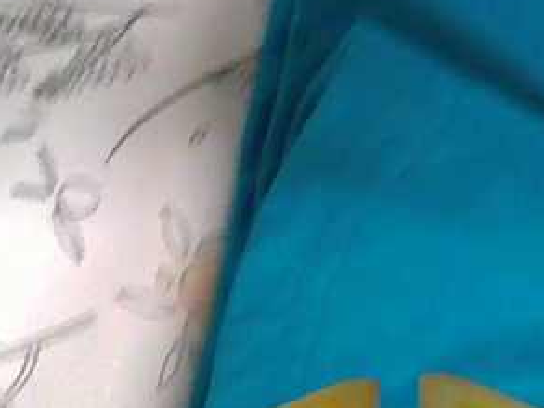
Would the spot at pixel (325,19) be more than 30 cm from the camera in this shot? no
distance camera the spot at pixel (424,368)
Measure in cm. It's 15.8 cm away.
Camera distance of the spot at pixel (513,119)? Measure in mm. Close to 147 mm.
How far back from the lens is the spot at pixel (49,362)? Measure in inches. It's 5.6 in away.
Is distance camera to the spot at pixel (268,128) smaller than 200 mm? yes
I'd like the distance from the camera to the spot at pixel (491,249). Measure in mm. I'd estimate 151 mm.
